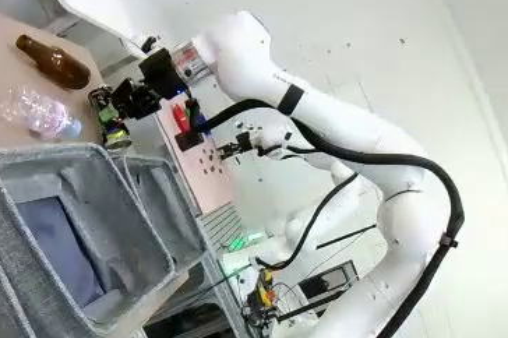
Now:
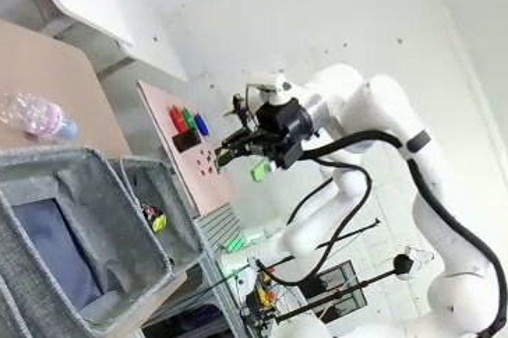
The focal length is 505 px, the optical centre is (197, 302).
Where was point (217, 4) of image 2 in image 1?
[219, 3]
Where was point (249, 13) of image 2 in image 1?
[252, 12]
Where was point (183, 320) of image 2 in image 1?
[184, 319]
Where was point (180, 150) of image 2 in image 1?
[183, 148]
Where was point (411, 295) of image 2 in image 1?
hidden
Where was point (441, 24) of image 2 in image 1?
[444, 25]
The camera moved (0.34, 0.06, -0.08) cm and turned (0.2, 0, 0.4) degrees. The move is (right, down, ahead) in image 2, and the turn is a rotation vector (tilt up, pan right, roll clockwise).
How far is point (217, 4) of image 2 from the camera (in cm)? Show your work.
Same point in image 1: (219, 3)
Lens distortion: too large to triangulate
Estimated depth ≈ 307.8 cm
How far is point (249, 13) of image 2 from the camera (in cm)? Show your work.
Same point in image 1: (252, 12)
Lens distortion: too large to triangulate
Estimated depth ≈ 306.1 cm
